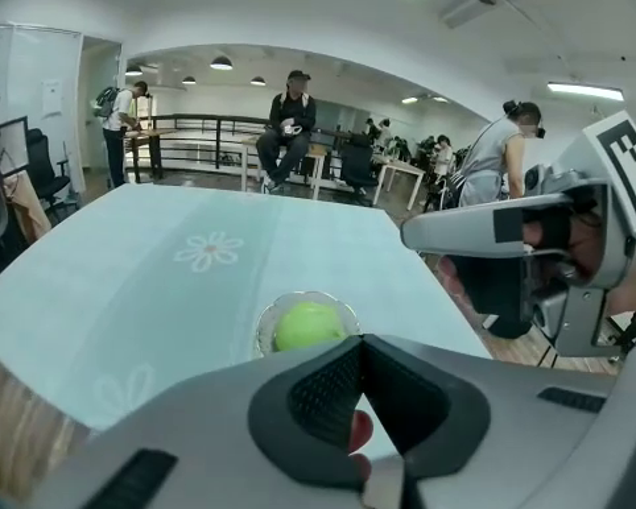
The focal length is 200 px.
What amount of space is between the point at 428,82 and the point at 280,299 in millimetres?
3753

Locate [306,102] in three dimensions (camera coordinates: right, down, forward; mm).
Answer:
(-185, -1674, 1881)

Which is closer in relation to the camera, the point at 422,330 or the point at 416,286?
the point at 422,330

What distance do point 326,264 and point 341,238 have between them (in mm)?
137

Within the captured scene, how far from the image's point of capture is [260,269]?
1.425ft

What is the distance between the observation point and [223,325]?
0.315m

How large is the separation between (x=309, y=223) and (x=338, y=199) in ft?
7.758

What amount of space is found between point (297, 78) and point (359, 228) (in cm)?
200.6

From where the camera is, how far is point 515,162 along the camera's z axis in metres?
0.718

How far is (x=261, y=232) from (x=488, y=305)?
1.730ft

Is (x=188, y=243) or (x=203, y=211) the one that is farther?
(x=203, y=211)

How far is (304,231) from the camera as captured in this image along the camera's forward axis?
1.933 ft

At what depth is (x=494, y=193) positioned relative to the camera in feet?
2.807

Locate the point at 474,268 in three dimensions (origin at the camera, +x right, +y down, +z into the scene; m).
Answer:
(0.111, 0.012, 0.116)

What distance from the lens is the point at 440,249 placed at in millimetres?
108

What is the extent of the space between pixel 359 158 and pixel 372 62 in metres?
1.498

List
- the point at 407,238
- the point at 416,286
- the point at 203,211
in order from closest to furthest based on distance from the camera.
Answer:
the point at 407,238 < the point at 416,286 < the point at 203,211

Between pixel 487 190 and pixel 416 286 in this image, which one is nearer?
pixel 416 286

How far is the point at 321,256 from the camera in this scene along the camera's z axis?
498 millimetres

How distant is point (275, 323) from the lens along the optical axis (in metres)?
0.312

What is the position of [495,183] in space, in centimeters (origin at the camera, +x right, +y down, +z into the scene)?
(102.1, -41.1, 83.6)

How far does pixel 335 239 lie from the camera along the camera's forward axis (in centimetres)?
57.6

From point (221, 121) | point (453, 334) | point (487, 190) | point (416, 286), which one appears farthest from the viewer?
point (221, 121)
